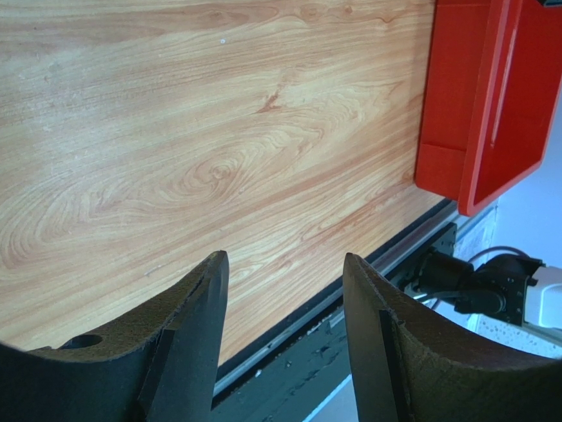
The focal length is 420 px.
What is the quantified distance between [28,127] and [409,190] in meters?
0.421

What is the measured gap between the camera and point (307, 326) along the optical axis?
17.16 inches

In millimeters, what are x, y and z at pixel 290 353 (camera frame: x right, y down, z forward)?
(9, 144, 421)

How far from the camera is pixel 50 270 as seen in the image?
0.230 m

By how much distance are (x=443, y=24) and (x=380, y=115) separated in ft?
0.391

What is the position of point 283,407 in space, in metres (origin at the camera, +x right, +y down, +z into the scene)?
(0.002, 0.207, 0.440)

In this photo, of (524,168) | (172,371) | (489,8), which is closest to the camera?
(172,371)

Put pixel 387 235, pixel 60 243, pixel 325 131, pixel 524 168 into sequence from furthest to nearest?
pixel 524 168 > pixel 387 235 > pixel 325 131 > pixel 60 243

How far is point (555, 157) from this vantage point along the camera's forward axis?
0.692 meters

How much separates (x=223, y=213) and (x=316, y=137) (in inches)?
4.33

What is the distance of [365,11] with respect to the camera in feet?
1.175

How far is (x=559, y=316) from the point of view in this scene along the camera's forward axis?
1.505ft

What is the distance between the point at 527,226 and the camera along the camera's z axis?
75.4 centimetres

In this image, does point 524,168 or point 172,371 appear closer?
point 172,371

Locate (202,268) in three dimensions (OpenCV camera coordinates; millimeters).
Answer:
(-23, 17, 125)

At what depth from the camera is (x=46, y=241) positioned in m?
0.224

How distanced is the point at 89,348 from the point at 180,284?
0.144 ft

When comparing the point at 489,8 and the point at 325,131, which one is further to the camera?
the point at 489,8

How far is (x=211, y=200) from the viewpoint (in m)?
0.296

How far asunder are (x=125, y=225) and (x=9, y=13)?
4.79 inches

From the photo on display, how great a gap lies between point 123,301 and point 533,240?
743mm

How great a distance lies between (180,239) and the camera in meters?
0.287

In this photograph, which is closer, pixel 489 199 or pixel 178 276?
pixel 178 276
